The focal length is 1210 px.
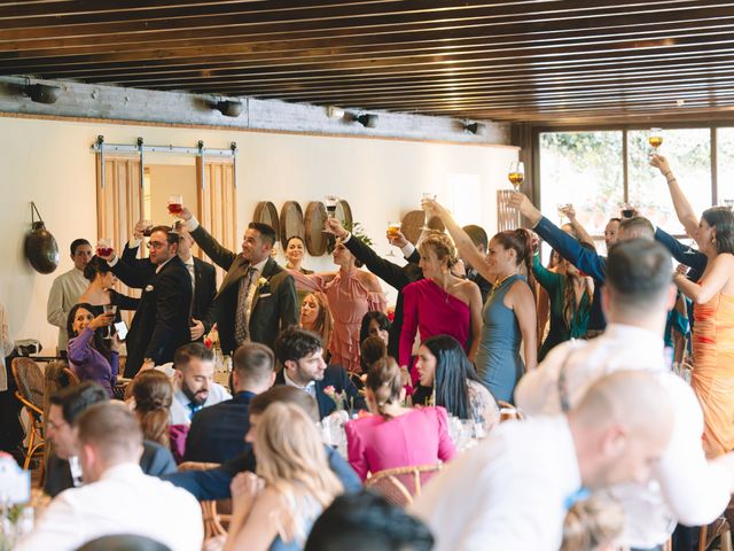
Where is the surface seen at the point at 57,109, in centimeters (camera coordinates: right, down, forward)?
(-263, -141, 1030)

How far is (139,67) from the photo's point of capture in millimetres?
9547

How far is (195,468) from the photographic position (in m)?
4.23

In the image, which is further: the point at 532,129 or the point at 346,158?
the point at 532,129

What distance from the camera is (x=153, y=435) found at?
178 inches

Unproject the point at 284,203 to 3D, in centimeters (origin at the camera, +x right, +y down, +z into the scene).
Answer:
(-87, -76, 1281)

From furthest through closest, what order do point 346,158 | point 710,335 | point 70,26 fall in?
1. point 346,158
2. point 70,26
3. point 710,335

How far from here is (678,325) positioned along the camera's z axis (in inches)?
281

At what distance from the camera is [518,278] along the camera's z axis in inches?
251

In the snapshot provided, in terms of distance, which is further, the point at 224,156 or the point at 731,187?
the point at 731,187

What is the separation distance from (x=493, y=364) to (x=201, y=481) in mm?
3008

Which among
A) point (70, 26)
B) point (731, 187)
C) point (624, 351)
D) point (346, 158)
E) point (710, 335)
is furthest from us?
point (731, 187)

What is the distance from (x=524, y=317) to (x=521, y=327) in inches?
3.2

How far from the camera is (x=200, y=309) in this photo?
8.39m

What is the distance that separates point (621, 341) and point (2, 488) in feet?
6.51

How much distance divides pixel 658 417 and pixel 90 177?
30.1ft

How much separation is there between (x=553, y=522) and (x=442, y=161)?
14005 millimetres

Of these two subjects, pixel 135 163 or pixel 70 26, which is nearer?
pixel 70 26

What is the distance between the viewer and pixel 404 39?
8375 millimetres

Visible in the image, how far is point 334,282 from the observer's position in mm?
9242

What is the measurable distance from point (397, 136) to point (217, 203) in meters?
3.61

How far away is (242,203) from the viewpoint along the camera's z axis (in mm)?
12336

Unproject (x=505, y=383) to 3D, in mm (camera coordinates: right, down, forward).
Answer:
(745, 584, 6516)
